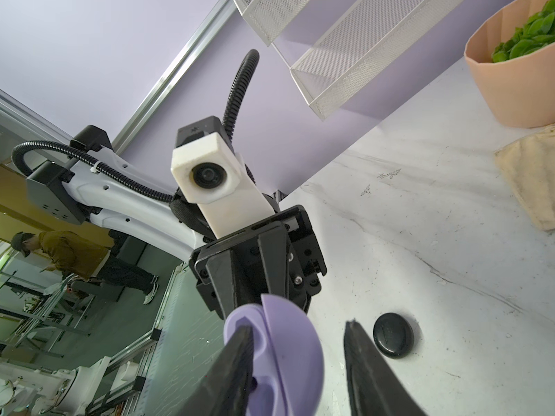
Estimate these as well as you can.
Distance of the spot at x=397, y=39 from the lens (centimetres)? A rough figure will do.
About 37 centimetres

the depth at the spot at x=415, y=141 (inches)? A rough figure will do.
About 18 inches

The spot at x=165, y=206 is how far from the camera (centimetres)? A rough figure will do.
About 32 centimetres

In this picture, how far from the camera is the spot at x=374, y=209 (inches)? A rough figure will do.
About 17 inches

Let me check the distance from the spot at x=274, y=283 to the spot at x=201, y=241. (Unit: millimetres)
About 192 millimetres

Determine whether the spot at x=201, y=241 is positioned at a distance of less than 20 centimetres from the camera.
No

